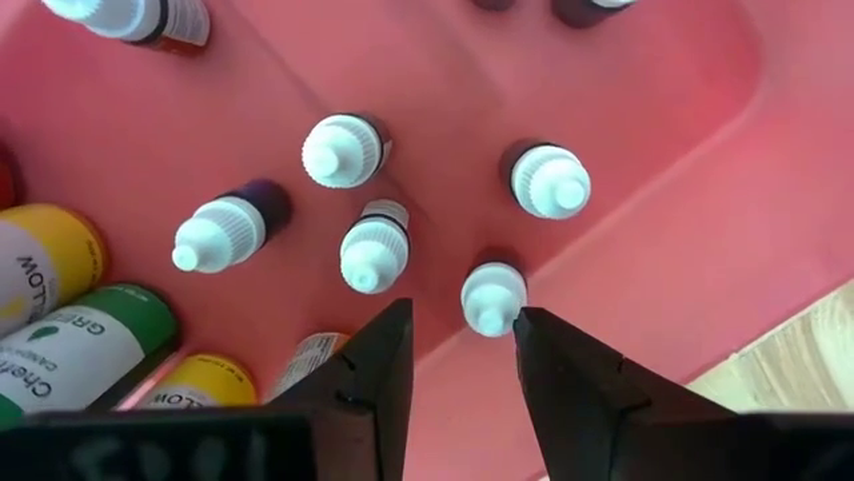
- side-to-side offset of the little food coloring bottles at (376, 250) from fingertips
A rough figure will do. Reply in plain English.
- Roughly 0.02 meters to the left for the little food coloring bottles at (376, 250).
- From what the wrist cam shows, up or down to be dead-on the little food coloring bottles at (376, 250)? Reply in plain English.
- Up, toward the little food coloring bottles at (376, 250).
